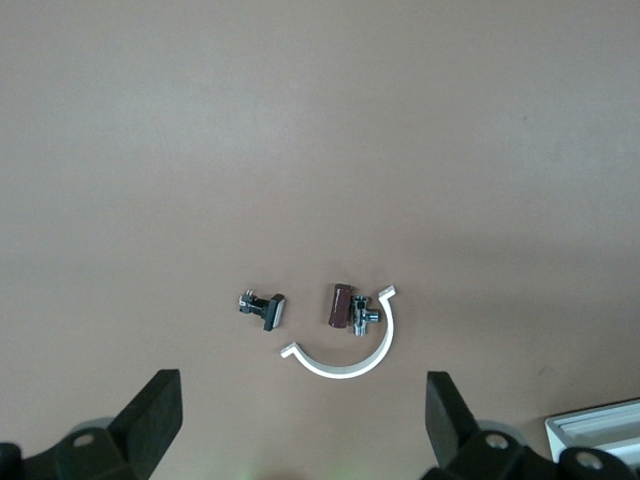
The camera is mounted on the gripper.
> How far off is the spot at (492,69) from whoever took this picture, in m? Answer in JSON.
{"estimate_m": 0.570}
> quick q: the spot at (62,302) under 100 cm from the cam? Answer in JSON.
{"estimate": true}
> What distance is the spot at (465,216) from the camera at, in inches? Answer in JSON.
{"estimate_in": 23.8}
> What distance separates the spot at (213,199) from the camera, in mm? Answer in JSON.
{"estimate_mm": 625}
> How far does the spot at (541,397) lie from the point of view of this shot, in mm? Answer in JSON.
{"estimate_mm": 643}
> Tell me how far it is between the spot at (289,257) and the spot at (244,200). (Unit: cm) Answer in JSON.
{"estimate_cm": 10.8}
